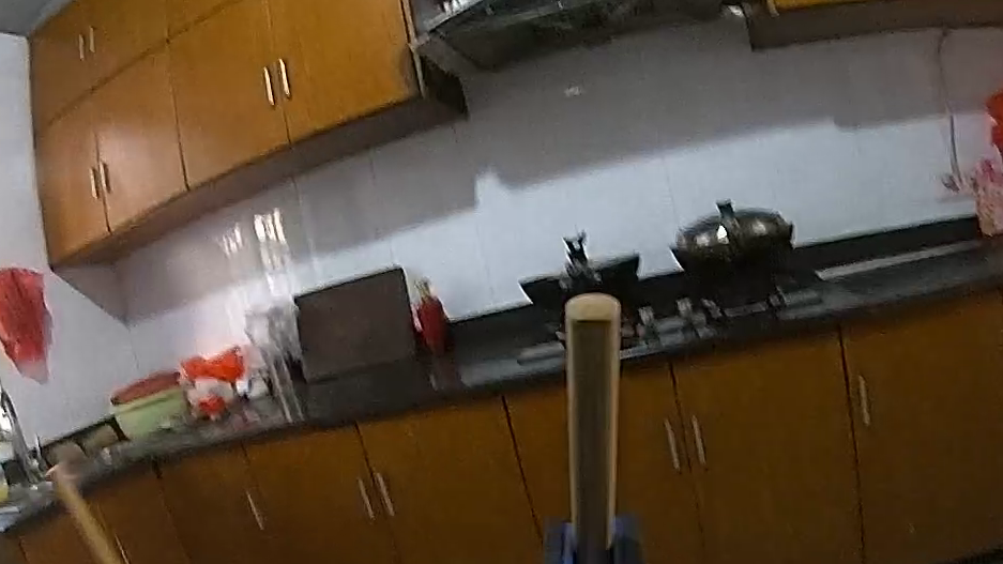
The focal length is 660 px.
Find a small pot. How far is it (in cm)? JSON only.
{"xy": [740, 234], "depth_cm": 154.2}
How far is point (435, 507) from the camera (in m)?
1.568
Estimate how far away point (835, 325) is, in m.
1.370
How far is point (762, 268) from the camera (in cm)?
161.2
